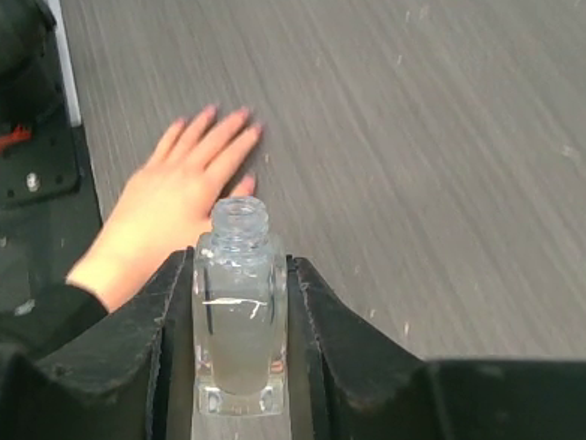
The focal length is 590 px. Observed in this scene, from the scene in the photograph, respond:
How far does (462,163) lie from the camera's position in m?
0.477

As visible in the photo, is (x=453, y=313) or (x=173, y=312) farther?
(x=453, y=313)

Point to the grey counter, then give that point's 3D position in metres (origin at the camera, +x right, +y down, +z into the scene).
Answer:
(448,110), at (0.131, -0.094, 0.503)

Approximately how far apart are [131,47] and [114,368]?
517mm

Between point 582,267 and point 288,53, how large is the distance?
0.982 feet

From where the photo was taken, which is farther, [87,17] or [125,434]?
[87,17]

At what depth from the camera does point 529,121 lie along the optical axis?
49.7 centimetres

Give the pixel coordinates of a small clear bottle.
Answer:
[242, 327]

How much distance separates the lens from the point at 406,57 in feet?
1.739

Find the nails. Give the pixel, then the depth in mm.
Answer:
(246,111), 491 mm

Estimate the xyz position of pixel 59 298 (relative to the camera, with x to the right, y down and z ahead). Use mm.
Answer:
(-152, 51, 374)

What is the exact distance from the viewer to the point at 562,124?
0.495m

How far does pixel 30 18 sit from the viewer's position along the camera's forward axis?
396 millimetres

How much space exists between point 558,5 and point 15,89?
0.493 meters

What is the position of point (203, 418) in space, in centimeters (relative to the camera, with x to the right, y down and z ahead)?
(-6.0, 13.1, 38.8)

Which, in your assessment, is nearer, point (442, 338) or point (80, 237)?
point (442, 338)

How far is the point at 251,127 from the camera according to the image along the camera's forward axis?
0.484 m

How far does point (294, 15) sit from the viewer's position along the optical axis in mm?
555

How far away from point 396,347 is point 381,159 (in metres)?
0.402

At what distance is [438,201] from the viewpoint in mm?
462
